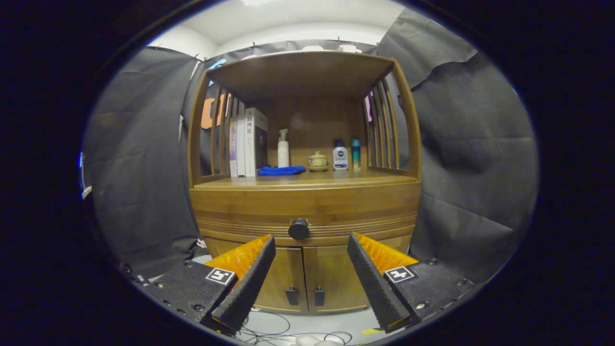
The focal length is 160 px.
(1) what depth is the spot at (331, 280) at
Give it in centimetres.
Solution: About 30.5 cm
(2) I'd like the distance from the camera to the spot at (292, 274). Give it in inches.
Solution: About 11.9 in
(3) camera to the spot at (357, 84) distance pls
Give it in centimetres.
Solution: About 45.1 cm
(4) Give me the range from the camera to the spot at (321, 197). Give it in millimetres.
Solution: About 286 mm
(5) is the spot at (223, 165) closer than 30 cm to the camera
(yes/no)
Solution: No
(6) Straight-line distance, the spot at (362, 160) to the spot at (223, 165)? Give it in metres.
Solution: About 0.528 m
